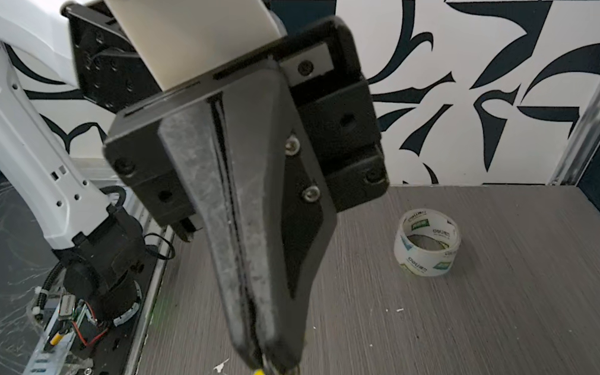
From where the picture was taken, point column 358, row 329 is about 524 millimeters away.
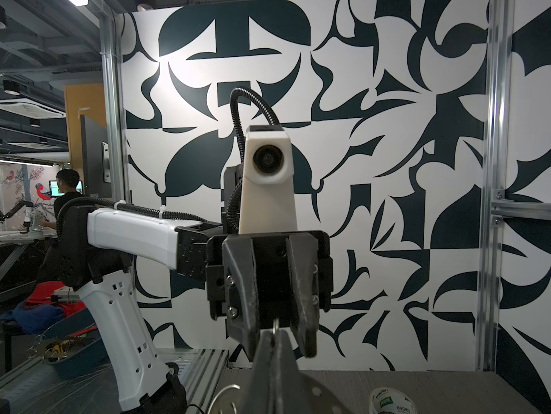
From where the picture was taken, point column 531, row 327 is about 533 millimeters away.
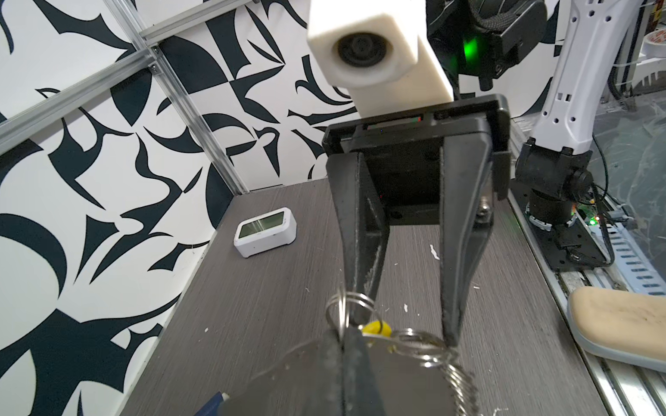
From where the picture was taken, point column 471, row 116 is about 141 millimeters away.
